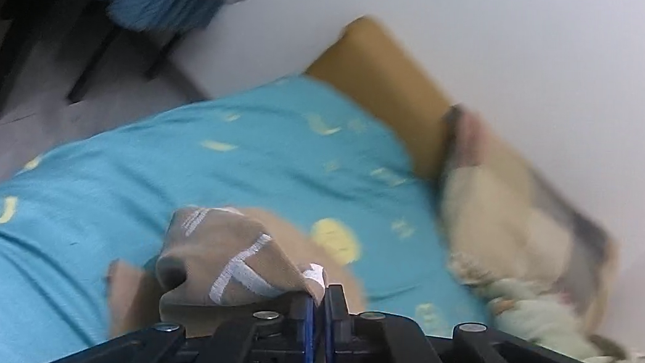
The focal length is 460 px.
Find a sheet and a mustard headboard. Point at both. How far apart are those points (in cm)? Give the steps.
Sheet: at (68, 247), depth ≈ 26.9 cm
Mustard headboard: at (390, 68), depth ≈ 108.1 cm
Offset in the image plane ≈ 46.2 cm
Depth offset = 108.1 − 26.9 = 81.2 cm
Total distance = √(offset in the image plane² + depth offset²) = √(46.2² + 81.2²) = 93.4 cm
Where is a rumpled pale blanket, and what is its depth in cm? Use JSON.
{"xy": [543, 321], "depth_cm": 71.4}
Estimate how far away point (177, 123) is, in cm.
49.2
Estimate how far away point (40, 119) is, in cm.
85.7
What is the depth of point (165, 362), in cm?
8.2
